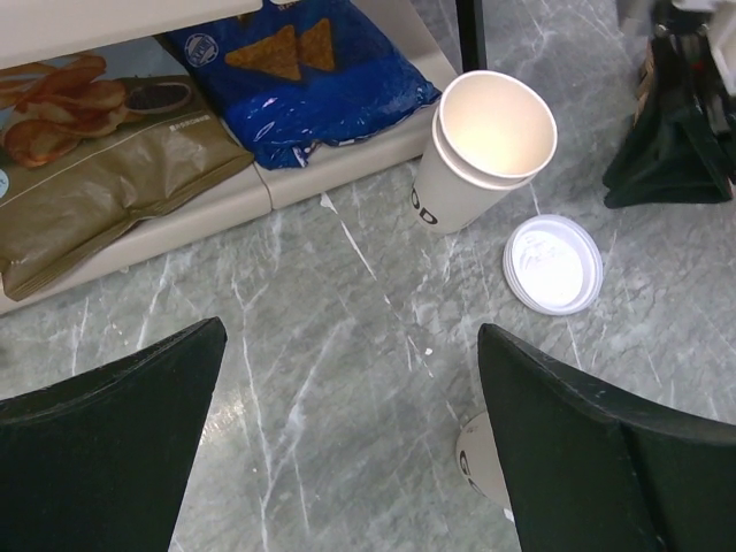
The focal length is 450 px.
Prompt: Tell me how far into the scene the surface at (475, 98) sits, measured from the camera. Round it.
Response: It's roughly 0.33 metres from the lens.

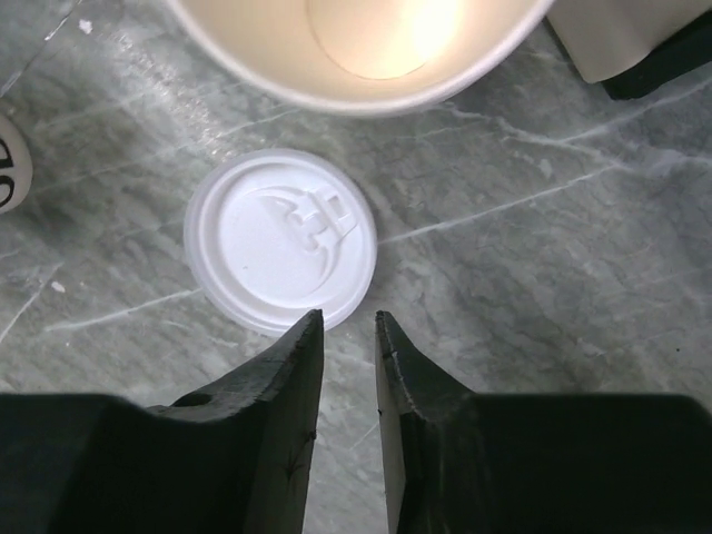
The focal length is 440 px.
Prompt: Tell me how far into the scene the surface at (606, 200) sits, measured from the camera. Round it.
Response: It's roughly 0.22 metres from the lens.

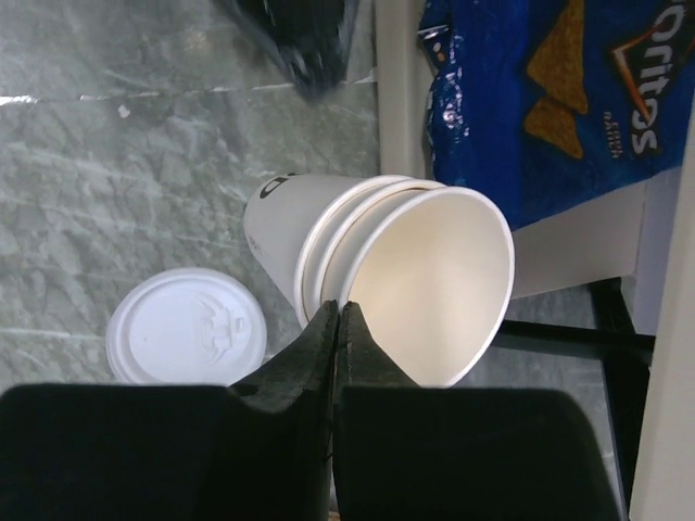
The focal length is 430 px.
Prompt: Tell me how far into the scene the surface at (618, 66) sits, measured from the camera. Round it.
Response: It's roughly 0.31 metres from the lens.

